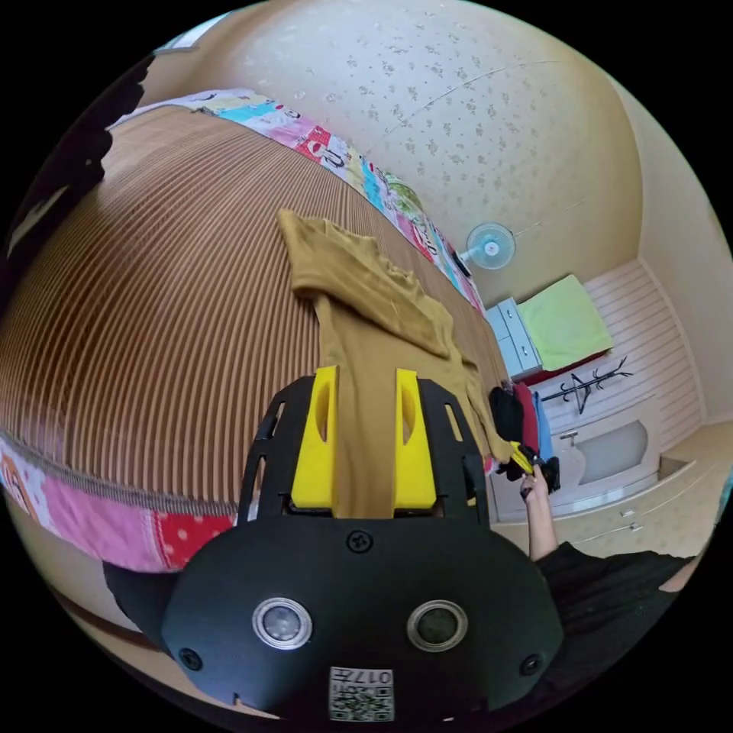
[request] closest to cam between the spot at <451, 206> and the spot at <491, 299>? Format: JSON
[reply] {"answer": "spot at <451, 206>"}
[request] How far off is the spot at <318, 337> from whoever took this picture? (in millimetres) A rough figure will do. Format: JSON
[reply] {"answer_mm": 258}
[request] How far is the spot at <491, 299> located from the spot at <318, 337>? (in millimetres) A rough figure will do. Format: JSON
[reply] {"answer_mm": 2381}
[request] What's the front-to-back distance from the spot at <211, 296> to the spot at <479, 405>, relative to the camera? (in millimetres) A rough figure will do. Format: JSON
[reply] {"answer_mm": 371}
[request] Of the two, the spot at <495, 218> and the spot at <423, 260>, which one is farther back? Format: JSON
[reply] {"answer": "spot at <495, 218>"}
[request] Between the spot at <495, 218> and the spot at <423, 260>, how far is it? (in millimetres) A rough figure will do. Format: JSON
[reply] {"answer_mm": 1155}
